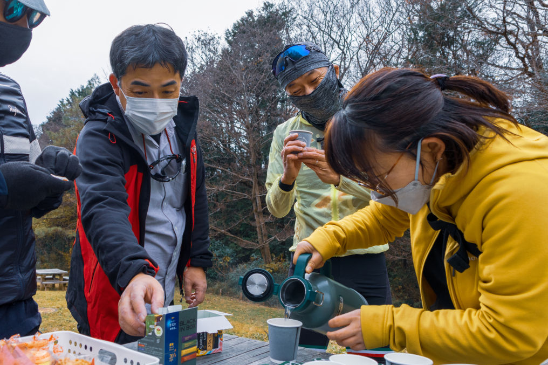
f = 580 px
Going straight from the blue mirrored sunglasses @ [11, 5] to the white face mask @ [409, 191] covers 31.2 in.
